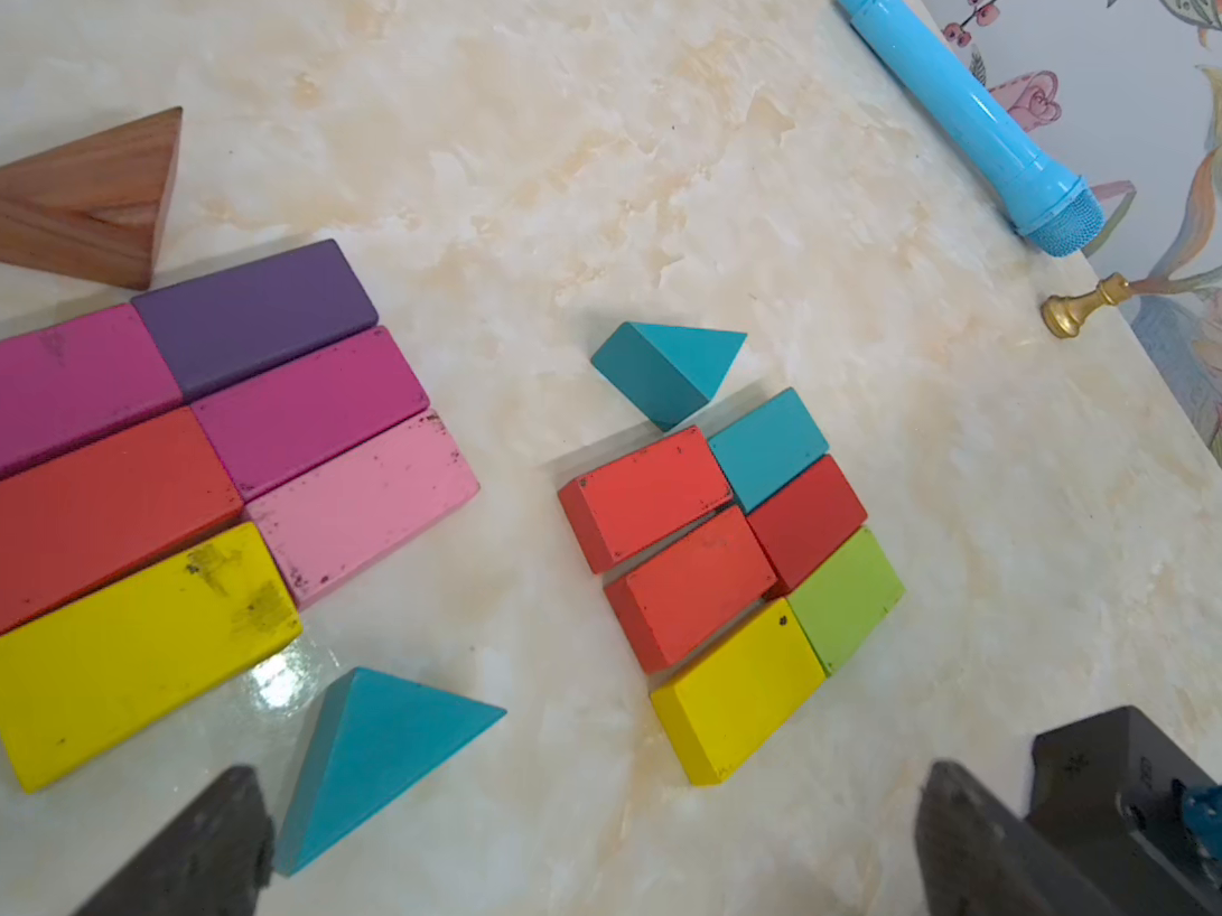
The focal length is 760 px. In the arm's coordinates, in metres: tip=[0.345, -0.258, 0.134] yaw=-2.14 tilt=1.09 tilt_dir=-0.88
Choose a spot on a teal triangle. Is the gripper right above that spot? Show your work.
Teal triangle: at (395, 725)
Spot straight below the gripper: (350, 836)
Error right in the image ≈ 0.000 m
Error up in the image ≈ 0.020 m
Image right, in the arm's axes = (cos(yaw), sin(yaw)) = (cos(-2.14), sin(-2.14)) = (-0.539, -0.842)
Image up, in the arm's axes = (-sin(yaw), cos(yaw)) = (0.842, -0.539)
Move = error right · image right + error up · image up = 0.000 · (-0.539, -0.842) + 0.020 · (0.842, -0.539) = (0.017, -0.011) m
New position = tip + move = (0.345, -0.258) + (0.017, -0.011) = (0.362, -0.269) m
Length of the move = √(0.017² + (-0.011)²) = 0.02025 m
Lined up (within 0.02 m)? 0.02025 ≥ 0.02, so no
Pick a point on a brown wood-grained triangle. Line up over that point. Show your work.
Brown wood-grained triangle: at (66, 212)
Spot straight below the gripper: (350, 836)
Error right in the image ≈ -0.097 m
Error up in the image ≈ 0.124 m
Image right, in the arm's axes = (cos(yaw), sin(yaw)) = (cos(-2.14), sin(-2.14)) = (-0.539, -0.842)
Image up, in the arm's axes = (-sin(yaw), cos(yaw)) = (0.842, -0.539)
Move = error right · image right + error up · image up = -0.097 · (-0.539, -0.842) + 0.124 · (0.842, -0.539) = (0.157, 0.015) m
New position = tip + move = (0.345, -0.258) + (0.157, 0.015) = (0.502, -0.243) m
Length of the move = √(0.157² + 0.015²) = 0.158 m
Lined up before moving (within 0.02 m)? 0.158 ≥ 0.02, so no
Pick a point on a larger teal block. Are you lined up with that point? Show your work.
Larger teal block: at (768, 445)
Spot straight below the gripper: (350, 836)
Error right in the image ≈ 0.140 m
Error up in the image ≈ 0.128 m
Image right, in the arm's axes = (cos(yaw), sin(yaw)) = (cos(-2.14), sin(-2.14)) = (-0.539, -0.842)
Image up, in the arm's axes = (-sin(yaw), cos(yaw)) = (0.842, -0.539)
Move = error right · image right + error up · image up = 0.140 · (-0.539, -0.842) + 0.128 · (0.842, -0.539) = (0.032, -0.187) m
New position = tip + move = (0.345, -0.258) + (0.032, -0.187) = (0.377, -0.445) m
Length of the move = √(0.032² + (-0.187)²) = 0.190 m
Lined up (within 0.02 m)? 0.190 ≥ 0.02, so no
